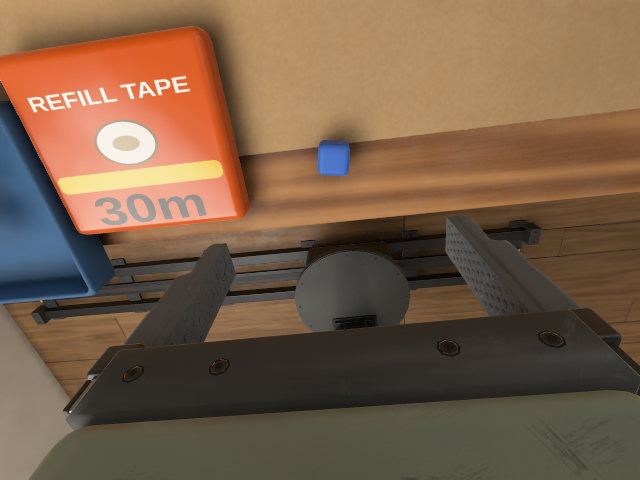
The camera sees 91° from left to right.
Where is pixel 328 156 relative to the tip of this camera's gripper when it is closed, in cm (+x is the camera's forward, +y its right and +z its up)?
(18.1, 0.1, 9.5)

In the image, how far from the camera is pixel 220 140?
0.338m

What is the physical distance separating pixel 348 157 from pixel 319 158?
0.104ft

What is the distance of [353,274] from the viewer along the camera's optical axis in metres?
1.091

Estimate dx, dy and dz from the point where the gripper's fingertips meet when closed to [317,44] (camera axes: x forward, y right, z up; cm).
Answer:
(16.1, -1.1, 20.4)

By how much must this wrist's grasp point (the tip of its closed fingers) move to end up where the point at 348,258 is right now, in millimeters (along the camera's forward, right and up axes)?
(899, 88, -59)

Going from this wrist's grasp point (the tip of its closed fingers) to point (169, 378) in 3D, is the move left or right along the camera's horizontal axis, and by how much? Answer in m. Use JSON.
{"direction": "left", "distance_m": 0.042}

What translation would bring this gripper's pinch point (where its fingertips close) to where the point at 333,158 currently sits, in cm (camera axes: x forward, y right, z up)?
(18.1, 0.7, 9.3)

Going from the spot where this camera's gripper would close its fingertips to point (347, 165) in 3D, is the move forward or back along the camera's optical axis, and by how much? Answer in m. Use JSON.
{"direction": "forward", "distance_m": 0.186}

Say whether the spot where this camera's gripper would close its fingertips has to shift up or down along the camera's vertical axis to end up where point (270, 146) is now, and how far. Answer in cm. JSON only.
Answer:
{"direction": "up", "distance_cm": 11.4}

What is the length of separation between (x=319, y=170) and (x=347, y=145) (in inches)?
1.60

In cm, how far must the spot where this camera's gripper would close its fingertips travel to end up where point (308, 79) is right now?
24.9

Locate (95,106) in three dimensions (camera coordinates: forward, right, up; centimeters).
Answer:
(32.5, -23.1, 13.7)

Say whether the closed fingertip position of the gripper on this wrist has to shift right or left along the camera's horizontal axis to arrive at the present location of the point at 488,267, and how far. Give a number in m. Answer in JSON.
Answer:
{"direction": "right", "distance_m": 0.053}

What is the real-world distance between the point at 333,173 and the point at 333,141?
0.122 feet

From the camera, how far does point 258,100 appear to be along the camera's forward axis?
34.9cm

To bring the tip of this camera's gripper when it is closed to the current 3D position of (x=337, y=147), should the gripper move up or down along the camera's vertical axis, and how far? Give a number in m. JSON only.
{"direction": "up", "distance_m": 0.103}

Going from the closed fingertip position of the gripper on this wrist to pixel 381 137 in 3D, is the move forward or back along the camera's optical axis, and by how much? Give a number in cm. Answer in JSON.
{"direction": "forward", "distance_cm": 20.0}

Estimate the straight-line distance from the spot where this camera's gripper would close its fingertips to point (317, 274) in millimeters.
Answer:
938

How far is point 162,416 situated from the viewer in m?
0.063
